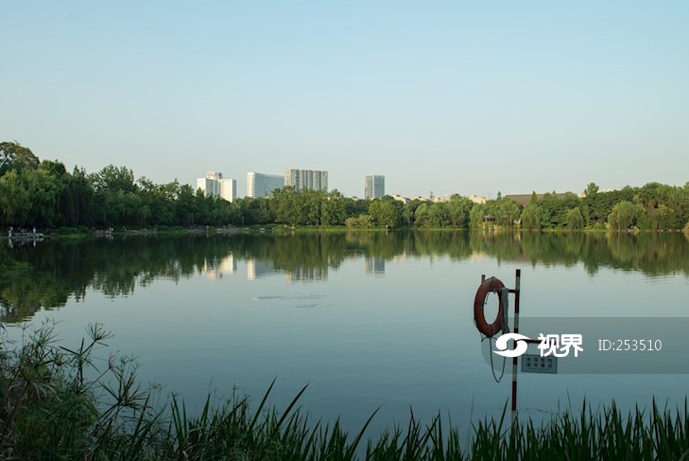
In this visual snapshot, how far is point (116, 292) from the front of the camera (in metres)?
22.0

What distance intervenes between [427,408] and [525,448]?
447cm

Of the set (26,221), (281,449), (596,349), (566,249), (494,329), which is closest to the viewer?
(281,449)

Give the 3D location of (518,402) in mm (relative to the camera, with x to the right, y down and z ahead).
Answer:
(2652, 2625, 9736)

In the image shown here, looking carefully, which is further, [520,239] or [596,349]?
[520,239]

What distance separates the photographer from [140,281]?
25546mm

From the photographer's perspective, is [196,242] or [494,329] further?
[196,242]

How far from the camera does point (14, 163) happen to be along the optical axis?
70.1 m

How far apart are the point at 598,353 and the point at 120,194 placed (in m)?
72.7

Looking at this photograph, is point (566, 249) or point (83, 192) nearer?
point (566, 249)

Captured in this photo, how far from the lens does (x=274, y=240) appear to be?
66.6 meters

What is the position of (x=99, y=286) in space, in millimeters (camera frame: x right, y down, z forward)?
(-9115, 2078, 23582)

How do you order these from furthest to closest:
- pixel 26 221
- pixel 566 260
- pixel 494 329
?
pixel 26 221, pixel 566 260, pixel 494 329

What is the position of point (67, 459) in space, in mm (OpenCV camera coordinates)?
(-2014, 1663, 4597)

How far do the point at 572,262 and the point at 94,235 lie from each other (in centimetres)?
5191

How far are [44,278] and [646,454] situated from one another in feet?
81.5

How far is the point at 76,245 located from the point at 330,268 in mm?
25448

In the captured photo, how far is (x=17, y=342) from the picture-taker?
12737 mm

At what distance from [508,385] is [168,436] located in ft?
23.0

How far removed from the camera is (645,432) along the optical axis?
5.00 metres

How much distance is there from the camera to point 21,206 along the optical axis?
5329 cm

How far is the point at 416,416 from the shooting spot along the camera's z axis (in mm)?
8918

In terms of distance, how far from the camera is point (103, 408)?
8832 millimetres
